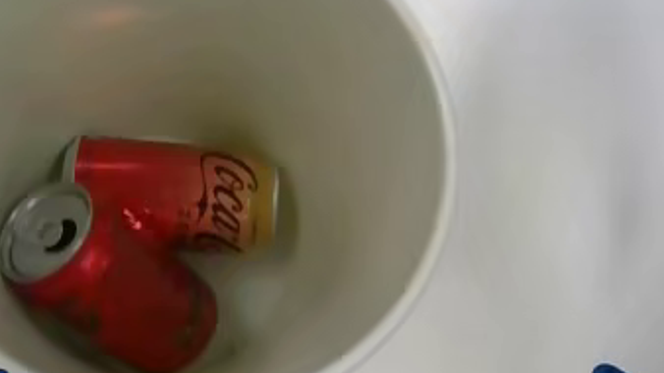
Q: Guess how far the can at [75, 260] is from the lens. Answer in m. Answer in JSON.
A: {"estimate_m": 0.331}
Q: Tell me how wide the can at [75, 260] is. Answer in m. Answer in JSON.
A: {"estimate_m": 0.050}
